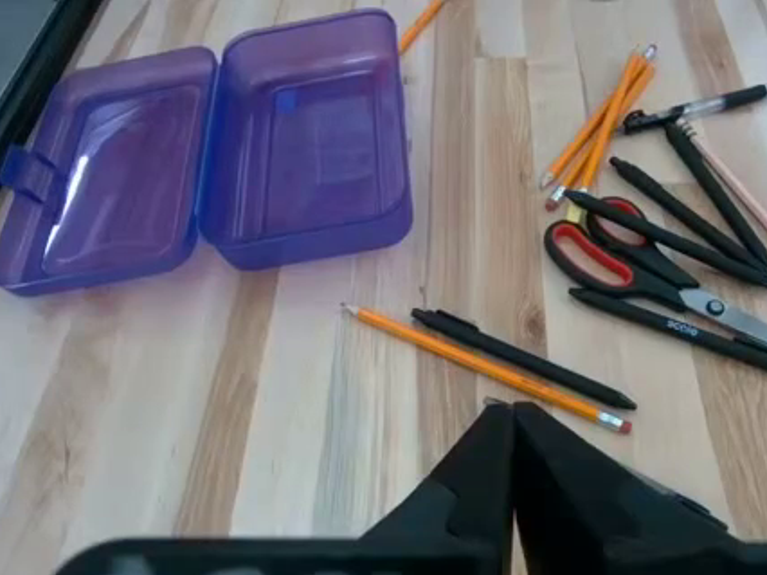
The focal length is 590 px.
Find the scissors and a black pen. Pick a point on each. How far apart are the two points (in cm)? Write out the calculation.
Scissors: at (622, 271), depth ≈ 37.9 cm
Black pen: at (442, 321), depth ≈ 35.9 cm
Offset across the image ≈ 12.1 cm
Depth offset = 37.9 - 35.9 = 2.0 cm
Straight-line distance = √(offset across the image² + depth offset²) = √(12.1² + 2.0²) = 12.3 cm
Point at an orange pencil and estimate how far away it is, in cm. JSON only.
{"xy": [485, 368], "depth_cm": 34.4}
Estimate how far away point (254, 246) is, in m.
0.357
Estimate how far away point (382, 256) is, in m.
0.392
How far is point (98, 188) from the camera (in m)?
0.429
